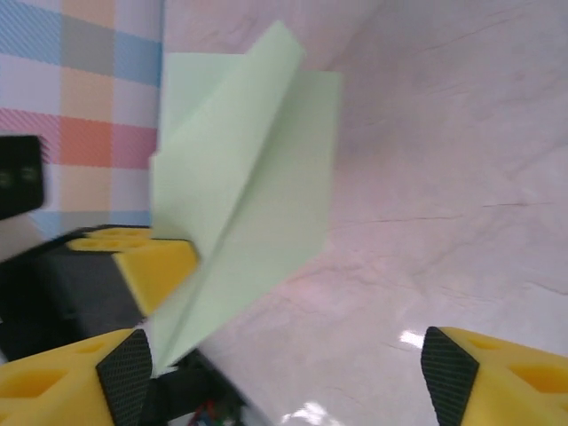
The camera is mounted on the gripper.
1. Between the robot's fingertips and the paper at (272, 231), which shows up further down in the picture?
the robot's fingertips
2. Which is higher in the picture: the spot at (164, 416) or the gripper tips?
the gripper tips
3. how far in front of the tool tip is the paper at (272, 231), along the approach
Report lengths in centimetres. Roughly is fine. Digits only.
10
